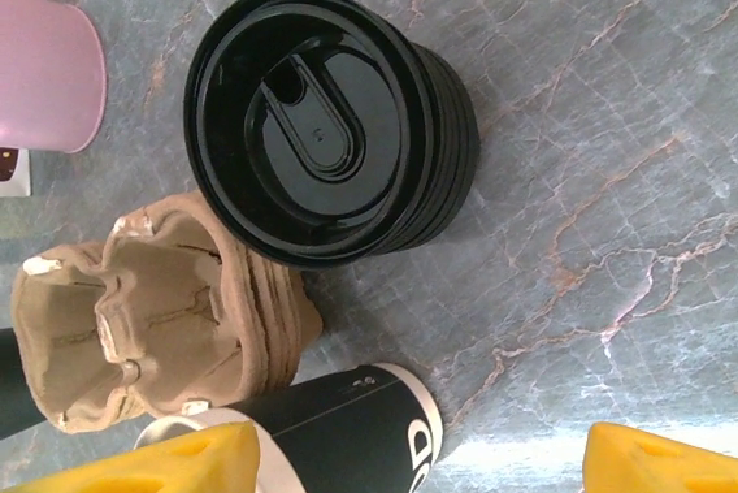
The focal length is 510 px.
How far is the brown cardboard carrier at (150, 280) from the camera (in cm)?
24.3
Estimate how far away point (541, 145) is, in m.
0.207
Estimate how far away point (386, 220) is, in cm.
16.2
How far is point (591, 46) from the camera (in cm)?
19.3
